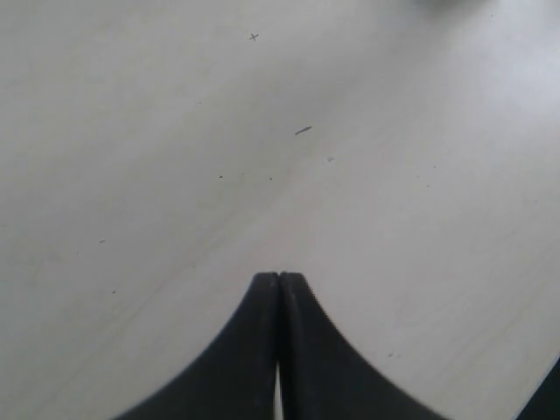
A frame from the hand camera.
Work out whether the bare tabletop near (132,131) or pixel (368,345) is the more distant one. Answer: bare tabletop near (132,131)
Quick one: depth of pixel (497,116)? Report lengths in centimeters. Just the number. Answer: 32.4
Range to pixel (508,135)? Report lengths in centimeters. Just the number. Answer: 31.6
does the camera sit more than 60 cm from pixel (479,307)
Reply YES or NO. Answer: NO
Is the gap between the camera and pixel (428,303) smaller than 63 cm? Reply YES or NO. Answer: YES
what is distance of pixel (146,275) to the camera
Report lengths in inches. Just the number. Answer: 11.2
